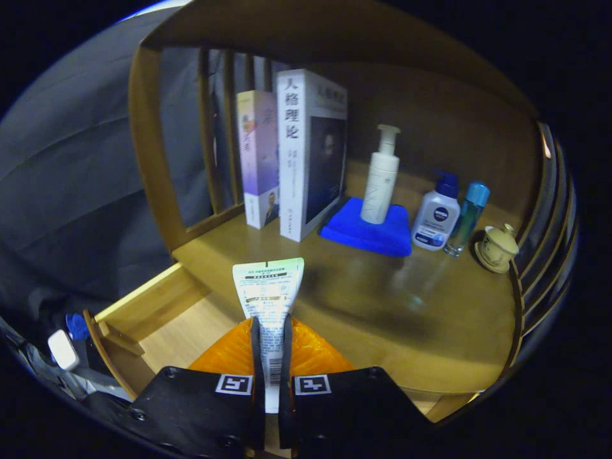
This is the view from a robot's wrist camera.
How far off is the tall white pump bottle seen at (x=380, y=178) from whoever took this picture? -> About 28.8 cm.
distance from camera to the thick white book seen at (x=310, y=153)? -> It's about 23.9 cm away.
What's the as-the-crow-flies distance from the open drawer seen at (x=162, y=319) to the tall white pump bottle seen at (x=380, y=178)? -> 41.3 cm or so.
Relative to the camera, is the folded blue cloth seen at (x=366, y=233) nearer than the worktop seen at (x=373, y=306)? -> no
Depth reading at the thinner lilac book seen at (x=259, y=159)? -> Its depth is about 26.2 cm.
